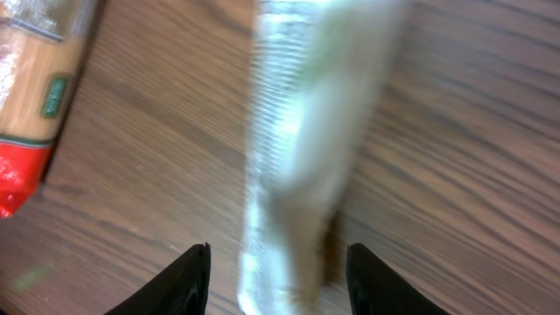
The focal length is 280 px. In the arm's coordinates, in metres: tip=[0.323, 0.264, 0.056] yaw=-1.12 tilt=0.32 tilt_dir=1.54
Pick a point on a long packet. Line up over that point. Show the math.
Long packet: pixel (45, 25)
Spot straight below the gripper: (310, 191)
Error right in the picture ≈ -0.140 m
Error up in the picture ≈ 0.085 m
Picture right, in the arm's axes = (cos(yaw), sin(yaw)) = (cos(-1.12), sin(-1.12)) = (0.436, -0.900)
Picture up, in the arm's axes = (-sin(yaw), cos(yaw)) = (0.900, 0.436)
Move = error right × picture right + error up × picture up = -0.140 × (0.436, -0.900) + 0.085 × (0.900, 0.436) = (0.015, 0.163) m
New position = tip + move = (0.323, 0.264) + (0.015, 0.163) = (0.338, 0.427) m
Length of the move = √(0.015² + 0.163²) = 0.164 m
Lined up to begin with (within 0.02 m)? 0.164 ≥ 0.02, so no
